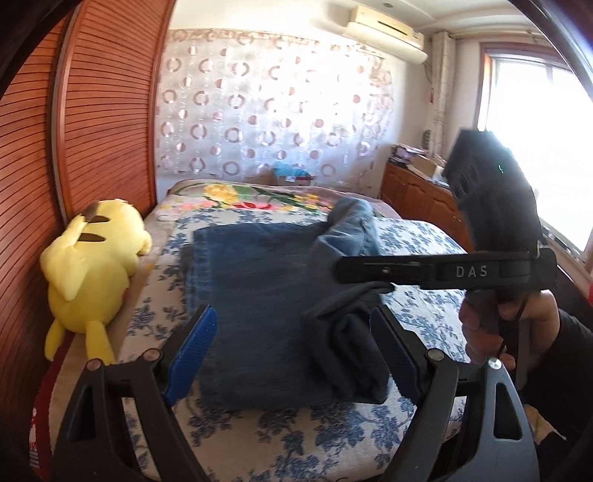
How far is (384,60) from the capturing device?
61.86 inches

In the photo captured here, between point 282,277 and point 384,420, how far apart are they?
0.599 ft

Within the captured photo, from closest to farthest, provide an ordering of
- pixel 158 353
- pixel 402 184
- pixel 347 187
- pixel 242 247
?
pixel 158 353 → pixel 242 247 → pixel 402 184 → pixel 347 187

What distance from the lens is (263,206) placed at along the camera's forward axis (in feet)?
4.015

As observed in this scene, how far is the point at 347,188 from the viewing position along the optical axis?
226.1cm

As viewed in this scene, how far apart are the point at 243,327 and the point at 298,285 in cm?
7.3

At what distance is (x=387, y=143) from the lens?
207.5 centimetres

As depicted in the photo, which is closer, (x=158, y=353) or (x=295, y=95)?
(x=158, y=353)

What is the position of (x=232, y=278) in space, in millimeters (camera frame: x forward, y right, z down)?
(236, -67, 34)

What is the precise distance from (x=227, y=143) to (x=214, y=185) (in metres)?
0.830

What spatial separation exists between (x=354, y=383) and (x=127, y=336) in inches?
9.00

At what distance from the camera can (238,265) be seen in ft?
0.811

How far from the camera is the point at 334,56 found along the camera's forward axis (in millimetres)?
1531

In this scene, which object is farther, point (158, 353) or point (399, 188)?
point (399, 188)

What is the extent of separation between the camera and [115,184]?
676mm

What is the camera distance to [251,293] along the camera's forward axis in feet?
0.737

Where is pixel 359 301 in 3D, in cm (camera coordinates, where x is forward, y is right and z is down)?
(13.9, 4.2, 3.5)
